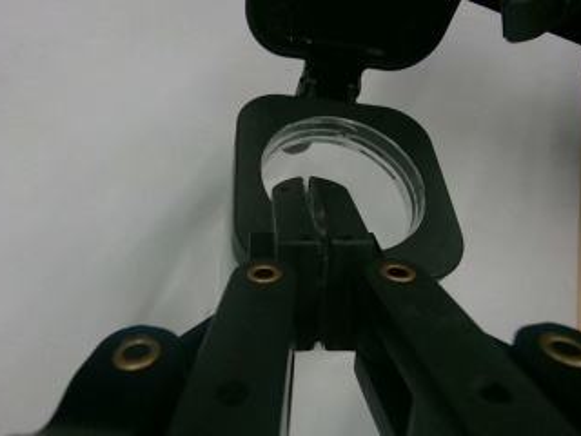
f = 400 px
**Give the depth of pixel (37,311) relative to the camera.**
16.5 centimeters

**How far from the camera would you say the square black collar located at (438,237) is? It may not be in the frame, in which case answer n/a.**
11.9 centimeters

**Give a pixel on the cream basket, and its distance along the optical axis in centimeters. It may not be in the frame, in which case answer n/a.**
n/a

